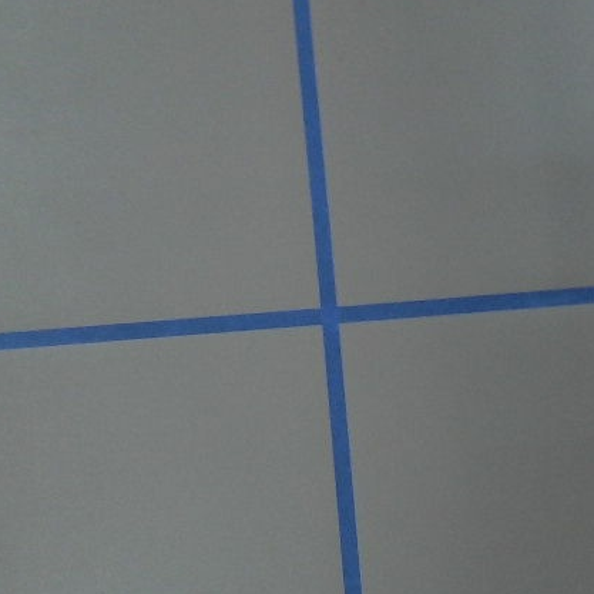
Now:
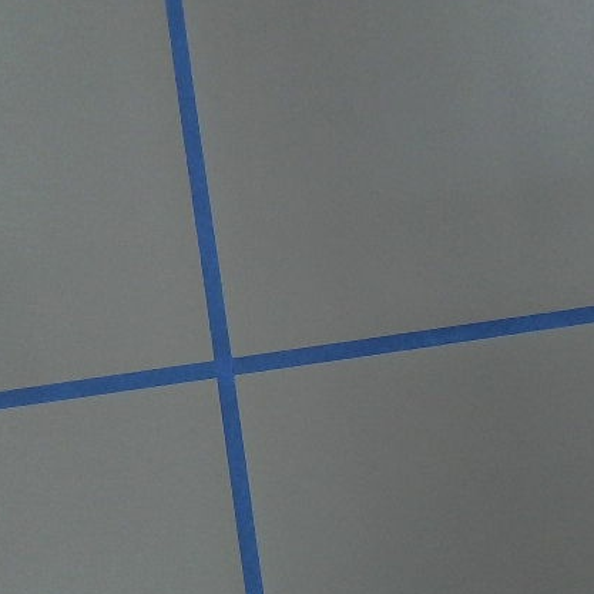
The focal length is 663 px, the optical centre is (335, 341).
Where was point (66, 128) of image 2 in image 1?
[247, 155]
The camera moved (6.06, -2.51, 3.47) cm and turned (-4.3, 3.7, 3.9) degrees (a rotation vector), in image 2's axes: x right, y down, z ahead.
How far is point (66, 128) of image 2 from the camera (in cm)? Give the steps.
In image 1: (247, 155)
Lens distortion: small
Without the rotation = (247, 155) rotated by (4.3, -3.7, -3.9) degrees = (186, 106)
Parallax in x = 186 - 66 = 120 px
Pixels from centre = 186 - 335 = -149 px
Depth = (focal length · move right - pixels from centre · move ahead) / parallax = (663 · 6.06 - (-149) · 3.47) / 120 = (4017.78 - (-517.03)) / 120 = 4534.81 / 120 = 37.8 cm
